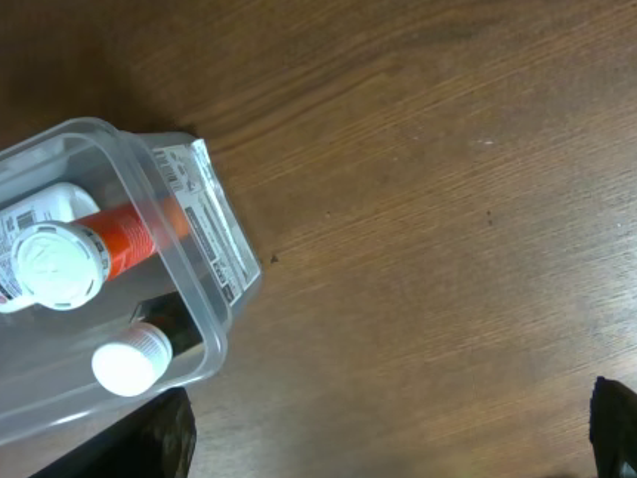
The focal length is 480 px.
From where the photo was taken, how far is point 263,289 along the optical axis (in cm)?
33.3

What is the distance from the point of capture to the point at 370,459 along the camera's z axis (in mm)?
354

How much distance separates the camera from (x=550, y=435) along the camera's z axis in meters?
0.315

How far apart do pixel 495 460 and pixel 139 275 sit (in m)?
0.285

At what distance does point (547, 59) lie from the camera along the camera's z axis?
0.252 meters

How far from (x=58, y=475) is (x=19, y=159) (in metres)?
0.214

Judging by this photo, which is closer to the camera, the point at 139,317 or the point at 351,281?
the point at 139,317

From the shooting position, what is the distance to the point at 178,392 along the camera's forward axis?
9.1 cm

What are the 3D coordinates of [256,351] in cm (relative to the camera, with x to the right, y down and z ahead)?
(-4.3, 8.0, 34.9)

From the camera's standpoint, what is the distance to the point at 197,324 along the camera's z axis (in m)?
0.243

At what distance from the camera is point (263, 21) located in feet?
0.927

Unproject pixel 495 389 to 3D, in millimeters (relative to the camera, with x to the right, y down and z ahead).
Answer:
(121, 103, 315)

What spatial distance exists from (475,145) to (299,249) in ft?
0.423

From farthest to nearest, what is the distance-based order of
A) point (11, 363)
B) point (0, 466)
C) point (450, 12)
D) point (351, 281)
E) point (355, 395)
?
point (0, 466), point (11, 363), point (355, 395), point (351, 281), point (450, 12)

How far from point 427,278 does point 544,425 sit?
0.134 m

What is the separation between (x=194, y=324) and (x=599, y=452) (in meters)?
0.214

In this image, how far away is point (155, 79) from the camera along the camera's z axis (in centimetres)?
30.8

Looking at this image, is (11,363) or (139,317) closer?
(139,317)

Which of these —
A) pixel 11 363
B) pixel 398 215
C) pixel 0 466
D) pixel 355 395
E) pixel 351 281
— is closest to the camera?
pixel 398 215

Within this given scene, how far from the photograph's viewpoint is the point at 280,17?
11.01 inches

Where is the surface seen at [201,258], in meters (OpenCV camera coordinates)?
(-0.060, 0.010, 0.260)

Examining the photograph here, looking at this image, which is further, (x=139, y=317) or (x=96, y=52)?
(x=96, y=52)

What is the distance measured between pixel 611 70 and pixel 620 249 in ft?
0.343
